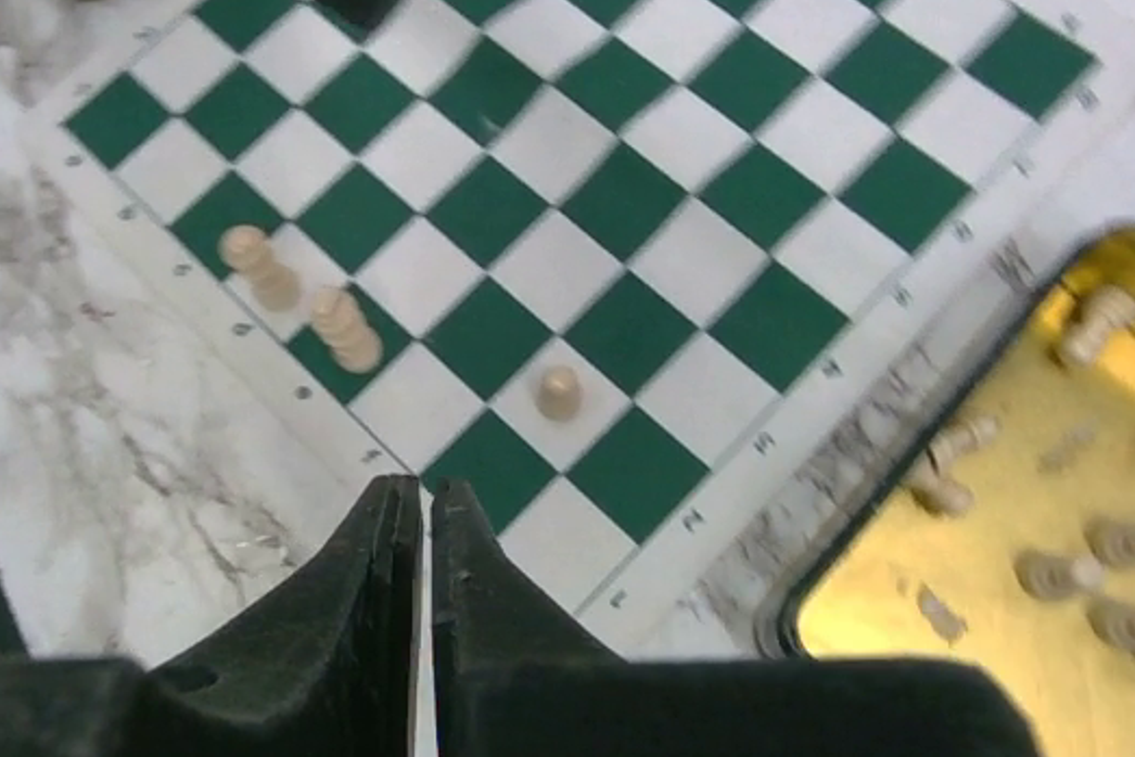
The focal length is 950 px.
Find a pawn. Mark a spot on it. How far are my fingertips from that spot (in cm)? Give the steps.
Where the fingertips would meet: pixel (425, 496), depth ≈ 14.9 cm
Pawn: pixel (1057, 578), depth ≈ 28.6 cm
Ahead = object depth - fingertip depth = 28.6 - 14.9 = 13.7 cm
Right of the fingertips ≈ 18.9 cm
Down from the fingertips ≈ 4.3 cm
Straight-line distance = sqrt(ahead^2 + right^2 + down^2) = sqrt(13.7^2 + 18.9^2 + 4.3^2) = 23.7 cm
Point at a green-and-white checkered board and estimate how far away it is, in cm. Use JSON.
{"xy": [719, 98], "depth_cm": 36.9}
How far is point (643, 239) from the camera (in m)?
0.356
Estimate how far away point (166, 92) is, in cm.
40.3
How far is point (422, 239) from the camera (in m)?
0.368
